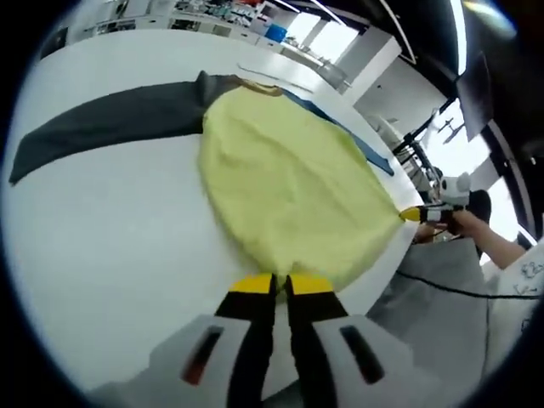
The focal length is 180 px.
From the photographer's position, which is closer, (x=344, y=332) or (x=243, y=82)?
(x=344, y=332)

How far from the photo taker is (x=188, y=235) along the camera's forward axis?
12.8 cm

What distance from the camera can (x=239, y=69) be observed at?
382mm

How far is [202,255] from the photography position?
12.6 centimetres

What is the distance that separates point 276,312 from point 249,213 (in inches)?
3.63

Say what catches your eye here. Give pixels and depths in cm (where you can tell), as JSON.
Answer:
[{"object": "garment", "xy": [289, 187], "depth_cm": 20.8}, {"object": "dark grey sleeve", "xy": [101, 119]}, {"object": "white table", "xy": [110, 247]}]

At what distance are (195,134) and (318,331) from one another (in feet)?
0.711

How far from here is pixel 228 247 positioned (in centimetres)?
14.0

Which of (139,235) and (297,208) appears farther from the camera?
(297,208)

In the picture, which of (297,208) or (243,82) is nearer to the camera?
(297,208)

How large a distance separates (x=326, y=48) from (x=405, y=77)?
2.536 m

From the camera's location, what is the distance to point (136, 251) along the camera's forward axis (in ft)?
0.322

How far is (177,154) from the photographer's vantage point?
0.161 meters

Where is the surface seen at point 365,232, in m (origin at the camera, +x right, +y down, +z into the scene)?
(0.131, 0.051, 0.244)

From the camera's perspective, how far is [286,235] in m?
0.170

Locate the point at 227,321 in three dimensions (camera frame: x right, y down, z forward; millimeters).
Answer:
(-21, 51, 59)

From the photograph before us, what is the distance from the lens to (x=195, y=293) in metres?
0.107

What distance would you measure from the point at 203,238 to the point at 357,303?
0.183 m
